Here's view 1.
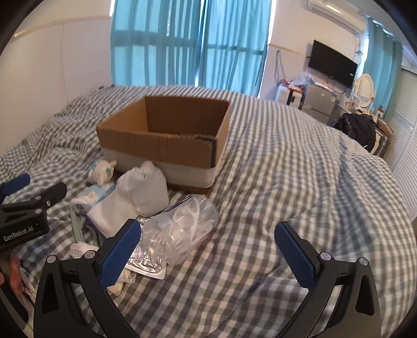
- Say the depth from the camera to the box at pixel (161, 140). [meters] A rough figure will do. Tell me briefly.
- Looks like 0.21 m.
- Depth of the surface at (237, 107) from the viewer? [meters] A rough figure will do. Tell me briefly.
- I'd say 0.53 m.
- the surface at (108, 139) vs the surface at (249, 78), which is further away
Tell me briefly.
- The surface at (249, 78) sits farther back.
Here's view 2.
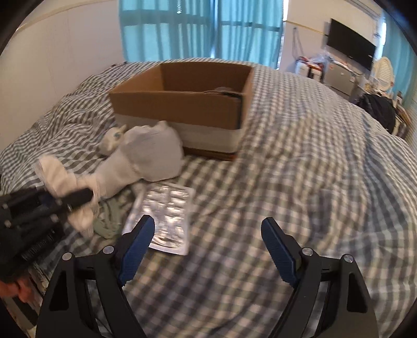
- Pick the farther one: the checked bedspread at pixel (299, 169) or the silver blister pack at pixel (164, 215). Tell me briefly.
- That would be the checked bedspread.
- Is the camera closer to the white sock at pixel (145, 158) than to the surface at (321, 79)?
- Yes.
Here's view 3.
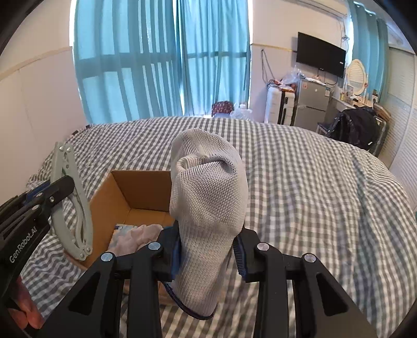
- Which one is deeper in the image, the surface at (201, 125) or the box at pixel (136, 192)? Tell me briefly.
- The surface at (201, 125), by depth.
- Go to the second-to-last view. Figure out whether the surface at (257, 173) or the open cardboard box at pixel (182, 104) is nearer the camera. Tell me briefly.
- Should be the open cardboard box at pixel (182, 104).
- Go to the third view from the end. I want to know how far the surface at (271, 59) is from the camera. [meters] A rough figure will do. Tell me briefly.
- 1.60 m.
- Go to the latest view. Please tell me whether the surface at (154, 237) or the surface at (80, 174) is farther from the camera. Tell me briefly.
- It would be the surface at (80, 174).
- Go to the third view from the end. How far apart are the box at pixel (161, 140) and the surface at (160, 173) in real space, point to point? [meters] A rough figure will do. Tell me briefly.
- My estimate is 0.05 m.
